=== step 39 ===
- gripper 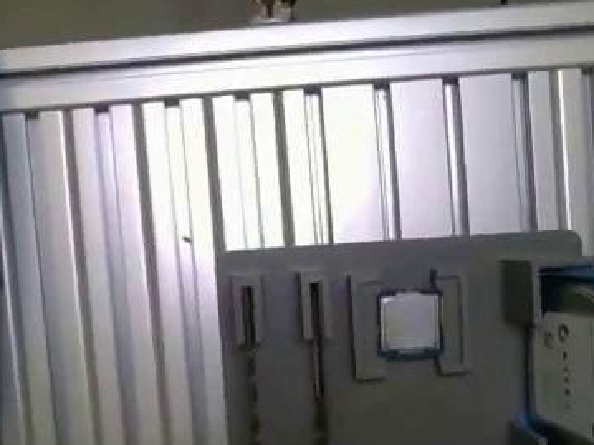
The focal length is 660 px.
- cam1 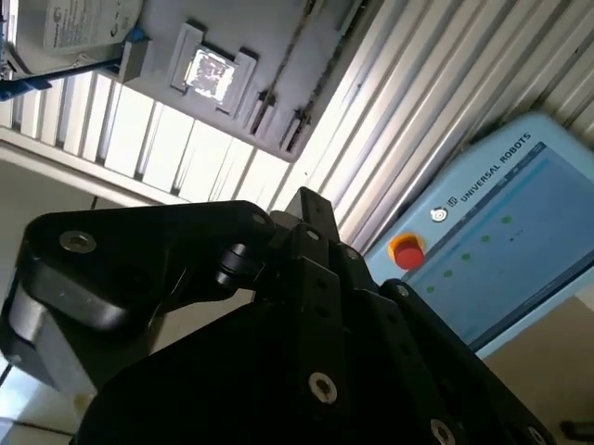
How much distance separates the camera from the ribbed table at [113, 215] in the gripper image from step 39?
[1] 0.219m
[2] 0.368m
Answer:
[2] 0.368m
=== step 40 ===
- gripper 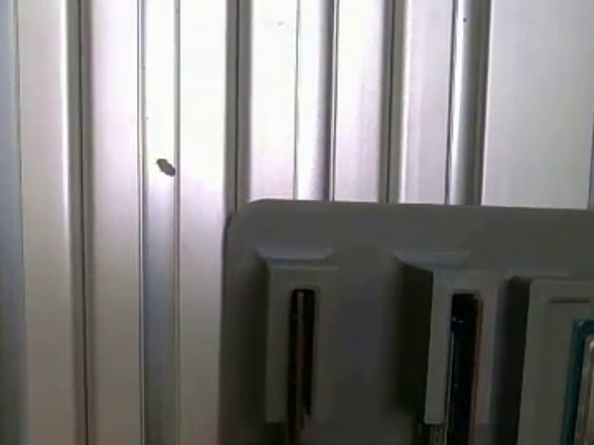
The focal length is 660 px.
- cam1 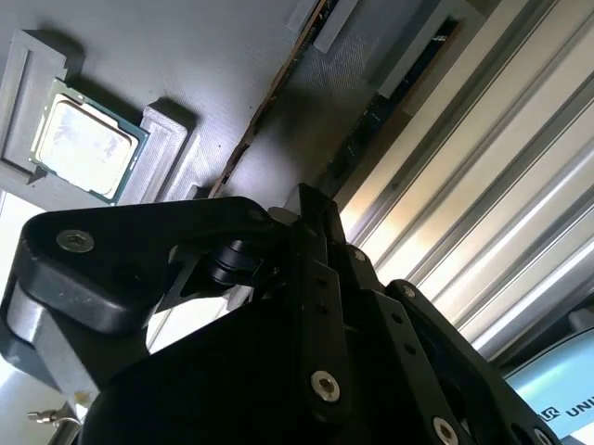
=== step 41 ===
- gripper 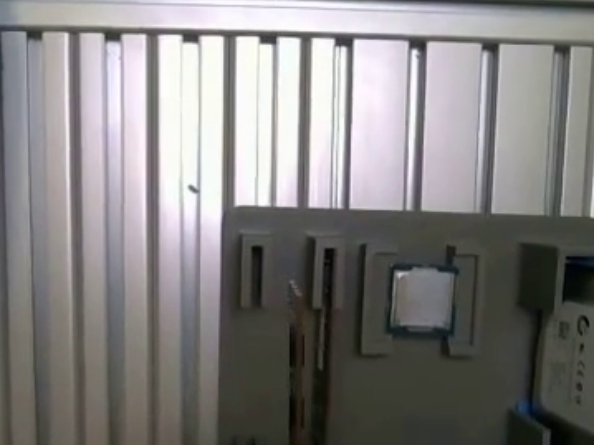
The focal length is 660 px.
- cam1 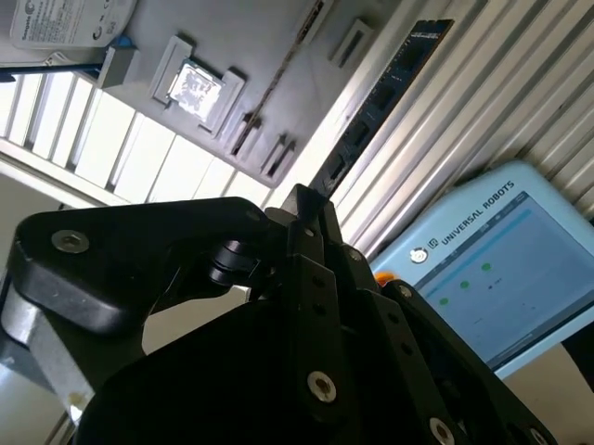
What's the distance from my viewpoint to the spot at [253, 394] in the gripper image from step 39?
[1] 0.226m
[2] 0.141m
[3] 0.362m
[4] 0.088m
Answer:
[3] 0.362m
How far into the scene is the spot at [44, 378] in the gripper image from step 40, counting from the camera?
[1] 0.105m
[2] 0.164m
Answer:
[2] 0.164m
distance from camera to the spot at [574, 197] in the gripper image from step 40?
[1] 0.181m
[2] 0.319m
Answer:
[1] 0.181m
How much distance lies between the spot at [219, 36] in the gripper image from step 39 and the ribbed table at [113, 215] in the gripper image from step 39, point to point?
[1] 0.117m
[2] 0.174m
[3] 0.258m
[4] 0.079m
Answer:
[1] 0.117m
